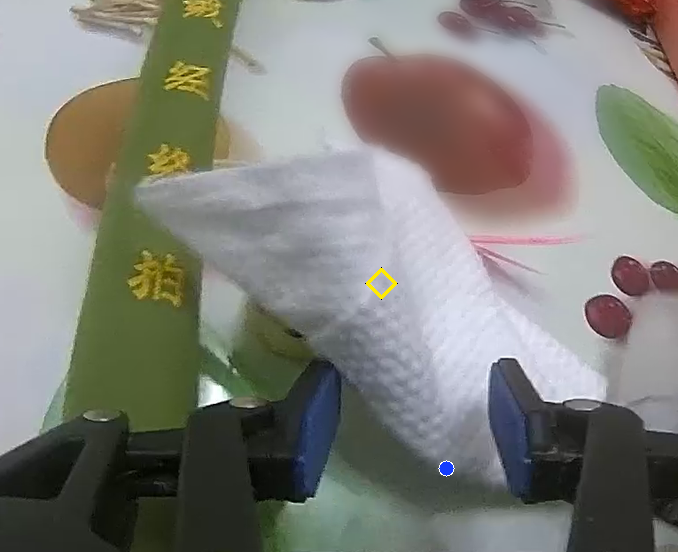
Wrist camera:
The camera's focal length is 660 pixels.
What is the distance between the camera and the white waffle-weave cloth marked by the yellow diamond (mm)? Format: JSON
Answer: {"answer_mm": 142}
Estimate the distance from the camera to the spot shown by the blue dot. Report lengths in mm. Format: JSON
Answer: {"answer_mm": 159}
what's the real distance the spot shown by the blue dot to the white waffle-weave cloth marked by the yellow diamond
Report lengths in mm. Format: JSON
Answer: {"answer_mm": 52}
